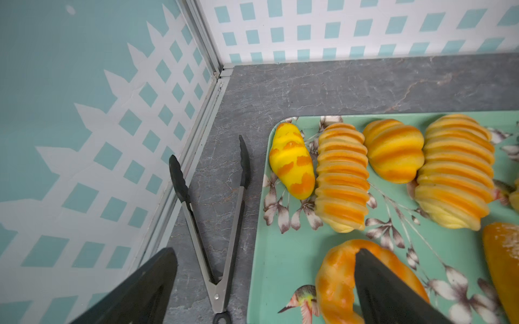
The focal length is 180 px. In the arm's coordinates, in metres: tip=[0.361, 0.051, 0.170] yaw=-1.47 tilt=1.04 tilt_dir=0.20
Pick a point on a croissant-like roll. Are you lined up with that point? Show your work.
Croissant-like roll: pixel (336, 274)
Where the gripper would land if lowered vertically: (283, 272)
Offset right in the picture ~ 0.058 m
Offset up in the picture ~ -0.004 m
Picture right, in the arm's axes = (cos(yaw), sin(yaw)) = (cos(-1.47), sin(-1.47)) = (0.101, -0.995)
Picture up, in the arm's axes = (-sin(yaw), cos(yaw)) = (0.995, 0.101)
Move = offset right * picture right + offset up * picture up = 0.058 * (0.101, -0.995) + (-0.004) * (0.995, 0.101) = (0.002, -0.058) m
Goal = tip + move = (0.361, 0.051) + (0.002, -0.058) = (0.363, -0.007) m
Length of the move = sqrt(0.002**2 + (-0.058)**2) = 0.058 m
Lined up (within 0.02 m)? 0.058 >= 0.02, so no
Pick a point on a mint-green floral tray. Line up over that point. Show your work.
Mint-green floral tray: pixel (444, 255)
Where the gripper would land if lowered vertically: (283, 272)
Offset right in the picture ~ 0.181 m
Offset up in the picture ~ 0.012 m
Picture right, in the arm's axes = (cos(yaw), sin(yaw)) = (cos(-1.47), sin(-1.47)) = (0.101, -0.995)
Picture up, in the arm's axes = (-sin(yaw), cos(yaw)) = (0.995, 0.101)
Move = offset right * picture right + offset up * picture up = 0.181 * (0.101, -0.995) + 0.012 * (0.995, 0.101) = (0.030, -0.179) m
Goal = tip + move = (0.361, 0.051) + (0.030, -0.179) = (0.391, -0.128) m
Length of the move = sqrt(0.030**2 + (-0.179)**2) = 0.181 m
Lined up before the move (within 0.02 m)? 0.181 >= 0.02, so no
